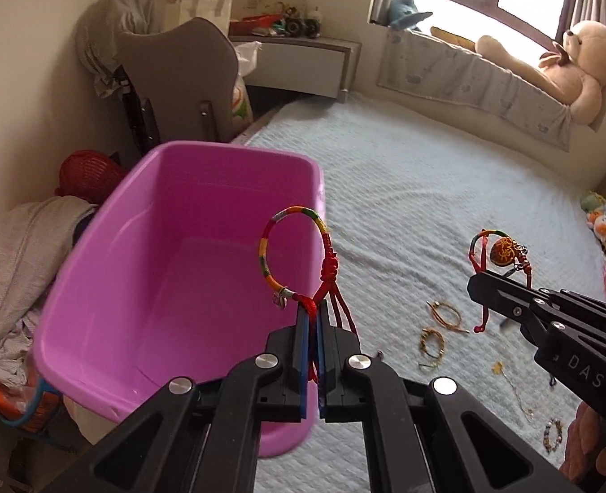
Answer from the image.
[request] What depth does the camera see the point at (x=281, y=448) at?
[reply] roughly 14.6 cm
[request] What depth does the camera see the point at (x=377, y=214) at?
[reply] roughly 59.2 cm
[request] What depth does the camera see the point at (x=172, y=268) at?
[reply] roughly 43.2 cm
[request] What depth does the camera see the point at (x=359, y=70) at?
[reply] roughly 113.4 cm
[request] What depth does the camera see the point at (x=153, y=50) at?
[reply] roughly 54.8 cm
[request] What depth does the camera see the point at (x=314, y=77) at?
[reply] roughly 85.4 cm
